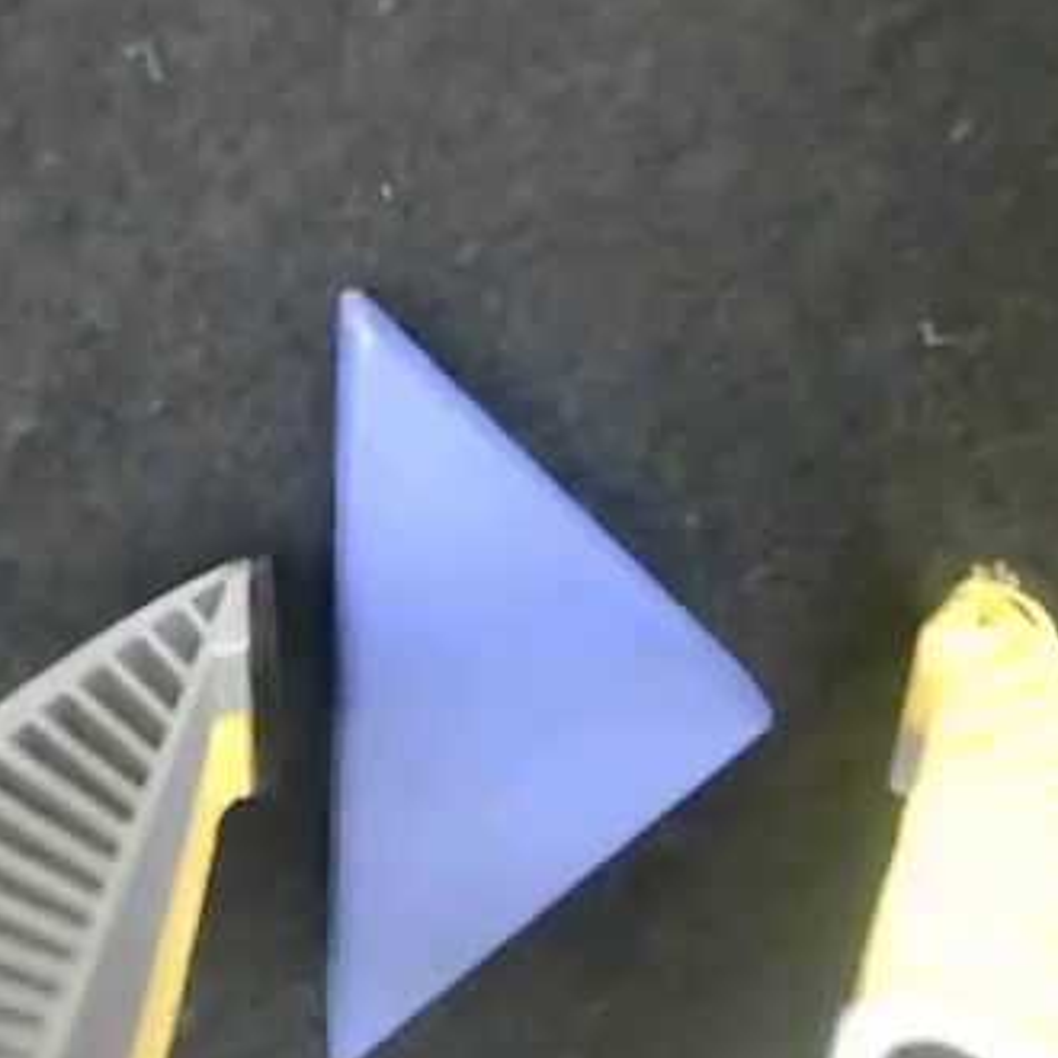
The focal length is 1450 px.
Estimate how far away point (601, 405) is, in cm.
11.6
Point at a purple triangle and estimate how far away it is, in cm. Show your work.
Location: (479, 703)
Edge pixels: (334, 677), (754, 683)
Span in the image = sqrt((754 - 334)**2 + (683 - 677)**2) = 420 px
Actual span ~ 3.4 cm
Depth = focal length * actual span / span in the image = 1450 * 3.4 / 420 = 11.7 cm
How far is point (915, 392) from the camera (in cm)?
11.9
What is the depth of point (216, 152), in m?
0.106
